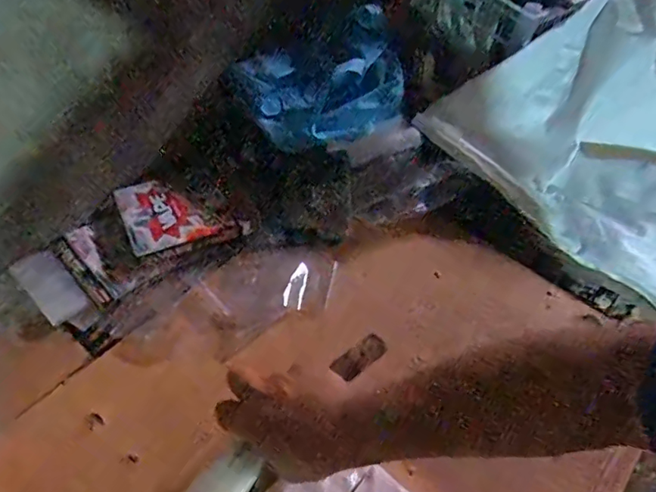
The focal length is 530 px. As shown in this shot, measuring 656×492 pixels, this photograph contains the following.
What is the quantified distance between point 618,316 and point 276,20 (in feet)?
1.990

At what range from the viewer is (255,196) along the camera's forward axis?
0.736m

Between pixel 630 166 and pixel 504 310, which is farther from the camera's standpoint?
pixel 630 166

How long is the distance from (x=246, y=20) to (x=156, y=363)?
448 millimetres

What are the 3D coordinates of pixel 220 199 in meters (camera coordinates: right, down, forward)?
(-0.148, -0.064, 0.737)

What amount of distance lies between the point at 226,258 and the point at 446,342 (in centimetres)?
30.5

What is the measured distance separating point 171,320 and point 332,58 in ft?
1.306

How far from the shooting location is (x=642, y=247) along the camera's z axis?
698 mm

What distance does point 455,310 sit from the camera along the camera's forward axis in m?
0.694

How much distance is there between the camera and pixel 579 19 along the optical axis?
0.729m

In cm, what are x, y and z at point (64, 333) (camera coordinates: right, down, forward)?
(-31.7, 10.5, 64.9)

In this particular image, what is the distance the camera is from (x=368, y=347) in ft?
1.663

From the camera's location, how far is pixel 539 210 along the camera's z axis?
0.742m

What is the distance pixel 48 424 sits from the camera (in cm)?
58.4

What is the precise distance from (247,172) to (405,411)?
42.7 centimetres

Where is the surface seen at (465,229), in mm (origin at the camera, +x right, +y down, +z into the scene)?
(196, -23, 745)

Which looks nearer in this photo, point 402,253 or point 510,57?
point 402,253

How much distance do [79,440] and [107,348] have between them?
108mm

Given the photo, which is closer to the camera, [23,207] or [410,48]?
[23,207]

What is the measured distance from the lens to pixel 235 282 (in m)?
0.676

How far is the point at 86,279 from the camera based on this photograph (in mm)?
671
